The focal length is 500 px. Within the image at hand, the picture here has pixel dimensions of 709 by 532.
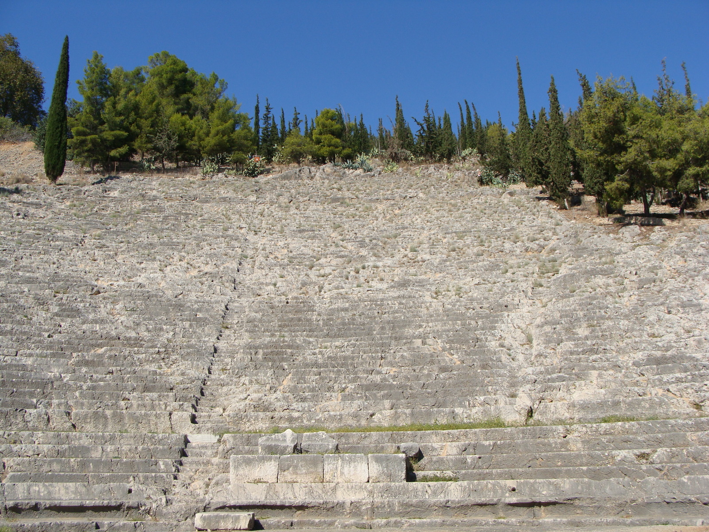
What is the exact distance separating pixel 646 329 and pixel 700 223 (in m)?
6.86

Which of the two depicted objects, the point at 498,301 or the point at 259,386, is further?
the point at 498,301

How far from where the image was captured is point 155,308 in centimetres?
1359

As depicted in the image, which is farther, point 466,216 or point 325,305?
point 466,216

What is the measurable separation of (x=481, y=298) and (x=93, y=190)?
56.5ft

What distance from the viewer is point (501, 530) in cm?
732

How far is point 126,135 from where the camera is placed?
89.3ft

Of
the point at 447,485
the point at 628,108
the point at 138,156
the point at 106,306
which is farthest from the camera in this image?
the point at 138,156

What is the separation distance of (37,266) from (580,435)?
1516cm

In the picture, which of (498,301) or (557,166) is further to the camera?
(557,166)

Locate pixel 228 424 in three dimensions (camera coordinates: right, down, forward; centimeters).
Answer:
(-248, 312, 993)

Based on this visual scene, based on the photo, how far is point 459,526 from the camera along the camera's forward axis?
24.6 ft

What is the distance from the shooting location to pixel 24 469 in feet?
27.2

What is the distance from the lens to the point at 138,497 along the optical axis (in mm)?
7895

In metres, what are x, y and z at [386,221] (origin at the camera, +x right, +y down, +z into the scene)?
(1.28, -1.78, 20.36)

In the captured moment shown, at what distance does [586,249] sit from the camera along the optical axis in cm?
1569

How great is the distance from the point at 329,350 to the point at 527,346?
466cm

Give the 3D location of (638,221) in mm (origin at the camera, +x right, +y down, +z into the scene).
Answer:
(9469, -1498, 16812)

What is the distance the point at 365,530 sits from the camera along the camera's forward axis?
748 cm

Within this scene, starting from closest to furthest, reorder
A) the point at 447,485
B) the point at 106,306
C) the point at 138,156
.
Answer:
the point at 447,485 → the point at 106,306 → the point at 138,156

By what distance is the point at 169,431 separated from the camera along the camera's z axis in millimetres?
9688

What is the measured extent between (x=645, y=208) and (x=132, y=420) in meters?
16.8

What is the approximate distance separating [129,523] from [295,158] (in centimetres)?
2527
